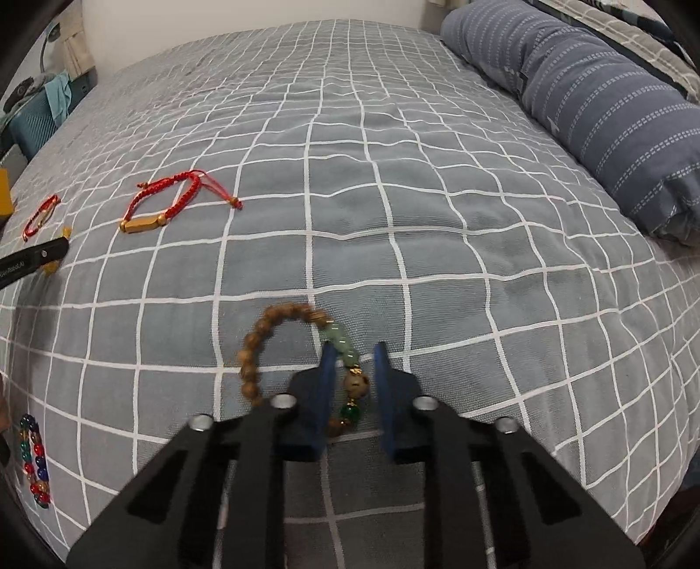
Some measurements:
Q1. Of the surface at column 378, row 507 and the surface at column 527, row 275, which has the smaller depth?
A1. Between the surface at column 378, row 507 and the surface at column 527, row 275, the lens is nearest to the surface at column 378, row 507.

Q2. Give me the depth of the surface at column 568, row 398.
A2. From the viewpoint of this photo, the surface at column 568, row 398 is 4 inches away.

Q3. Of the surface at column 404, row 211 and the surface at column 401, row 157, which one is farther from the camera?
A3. Between the surface at column 401, row 157 and the surface at column 404, row 211, the more distant from the lens is the surface at column 401, row 157.

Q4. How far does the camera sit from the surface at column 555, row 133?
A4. The camera is separated from the surface at column 555, row 133 by 12 inches.

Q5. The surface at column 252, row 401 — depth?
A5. In this image, the depth of the surface at column 252, row 401 is roughly 4 inches.

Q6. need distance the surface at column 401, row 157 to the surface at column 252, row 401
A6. The real-world distance between the surface at column 401, row 157 and the surface at column 252, row 401 is approximately 8 inches.

